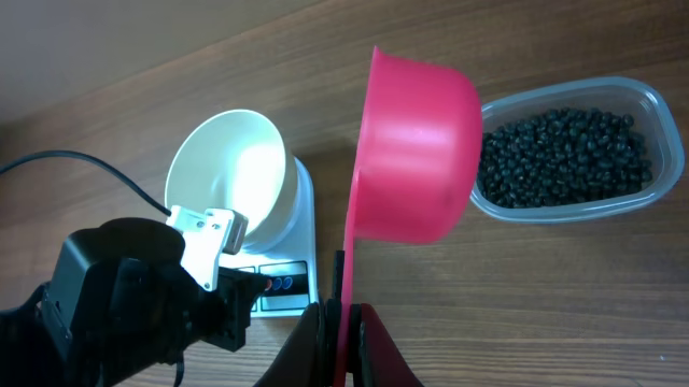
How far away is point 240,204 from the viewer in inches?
17.89

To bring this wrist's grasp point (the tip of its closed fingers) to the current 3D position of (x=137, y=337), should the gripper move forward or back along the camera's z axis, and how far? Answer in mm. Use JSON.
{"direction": "forward", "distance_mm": 159}

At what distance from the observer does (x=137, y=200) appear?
59.2 cm

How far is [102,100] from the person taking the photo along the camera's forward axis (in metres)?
0.721

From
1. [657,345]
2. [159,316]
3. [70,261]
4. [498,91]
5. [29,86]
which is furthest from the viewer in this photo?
[29,86]

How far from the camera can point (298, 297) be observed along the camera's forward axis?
410 mm

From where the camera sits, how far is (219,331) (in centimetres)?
32.5

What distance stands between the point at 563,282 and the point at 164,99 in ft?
2.218

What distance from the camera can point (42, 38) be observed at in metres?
0.607

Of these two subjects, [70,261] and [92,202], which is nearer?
[70,261]

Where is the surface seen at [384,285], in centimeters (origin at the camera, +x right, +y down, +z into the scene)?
(5.0, 10.5, 39.4)

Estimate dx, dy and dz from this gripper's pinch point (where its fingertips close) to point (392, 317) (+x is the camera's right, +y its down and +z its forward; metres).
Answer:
(0.057, 0.102, 0.286)

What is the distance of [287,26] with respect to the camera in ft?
1.879

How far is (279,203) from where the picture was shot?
0.363 metres

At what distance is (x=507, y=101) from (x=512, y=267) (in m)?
0.164

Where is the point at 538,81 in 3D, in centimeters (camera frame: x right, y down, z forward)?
(22.5, -12.7, 39.4)

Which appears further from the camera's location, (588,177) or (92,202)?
(92,202)

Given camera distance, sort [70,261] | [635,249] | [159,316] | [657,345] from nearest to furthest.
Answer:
[70,261] → [159,316] → [657,345] → [635,249]

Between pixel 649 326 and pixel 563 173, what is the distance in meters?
0.149

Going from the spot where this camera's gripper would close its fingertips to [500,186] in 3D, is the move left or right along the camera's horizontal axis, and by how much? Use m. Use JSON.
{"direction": "right", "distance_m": 0.152}

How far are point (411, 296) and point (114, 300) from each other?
276 mm

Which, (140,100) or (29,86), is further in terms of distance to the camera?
(29,86)

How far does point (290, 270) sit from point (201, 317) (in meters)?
0.129

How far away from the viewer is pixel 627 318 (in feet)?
1.003

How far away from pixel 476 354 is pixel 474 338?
0.015 m

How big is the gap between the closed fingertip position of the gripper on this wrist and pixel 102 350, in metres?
0.225

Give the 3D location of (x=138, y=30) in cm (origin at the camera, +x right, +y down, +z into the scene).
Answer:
(-35.3, -28.3, 60.2)
